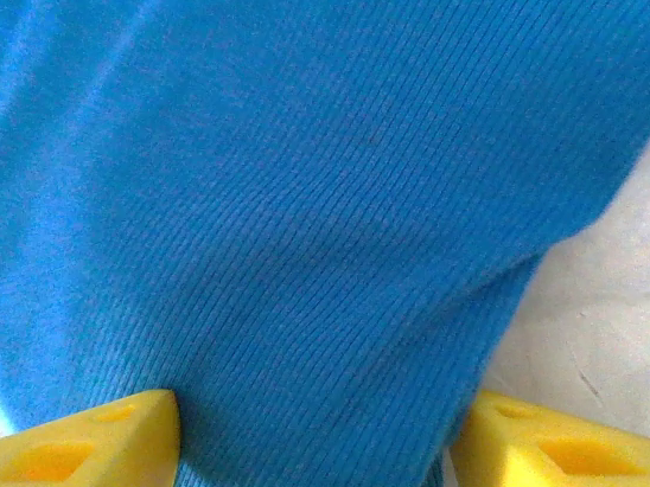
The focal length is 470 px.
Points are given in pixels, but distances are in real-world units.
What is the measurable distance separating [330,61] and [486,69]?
3.4 centimetres

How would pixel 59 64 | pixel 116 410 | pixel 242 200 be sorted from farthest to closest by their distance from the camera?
pixel 59 64 > pixel 242 200 > pixel 116 410

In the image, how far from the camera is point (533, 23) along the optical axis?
0.10 m

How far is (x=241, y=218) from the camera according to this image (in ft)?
0.33

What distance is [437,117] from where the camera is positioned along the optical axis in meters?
0.10

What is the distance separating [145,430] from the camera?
7.6 cm

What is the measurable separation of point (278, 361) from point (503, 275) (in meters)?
0.05

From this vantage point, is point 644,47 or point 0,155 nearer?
point 644,47

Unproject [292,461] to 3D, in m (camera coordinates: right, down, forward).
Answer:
(-0.006, 0.041, 0.088)

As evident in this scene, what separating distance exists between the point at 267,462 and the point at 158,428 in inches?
0.88

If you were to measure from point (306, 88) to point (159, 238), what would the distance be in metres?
0.05

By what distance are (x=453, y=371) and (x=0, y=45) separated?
0.17 meters

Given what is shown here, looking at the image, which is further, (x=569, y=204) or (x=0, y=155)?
(x=0, y=155)

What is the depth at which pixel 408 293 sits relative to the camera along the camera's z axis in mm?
90

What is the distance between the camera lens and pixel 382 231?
9.4 centimetres

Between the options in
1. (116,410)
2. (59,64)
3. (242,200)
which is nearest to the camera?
(116,410)

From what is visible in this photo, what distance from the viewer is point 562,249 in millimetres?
103

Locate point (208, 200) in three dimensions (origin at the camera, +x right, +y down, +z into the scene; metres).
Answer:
(-0.026, -0.010, 0.103)

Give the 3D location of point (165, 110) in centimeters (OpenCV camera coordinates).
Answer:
(-4.0, -3.3, 11.5)

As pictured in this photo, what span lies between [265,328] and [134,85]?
0.07 meters

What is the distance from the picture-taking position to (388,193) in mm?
95

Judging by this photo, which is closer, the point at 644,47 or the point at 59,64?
the point at 644,47

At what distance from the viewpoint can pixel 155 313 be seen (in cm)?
10.0
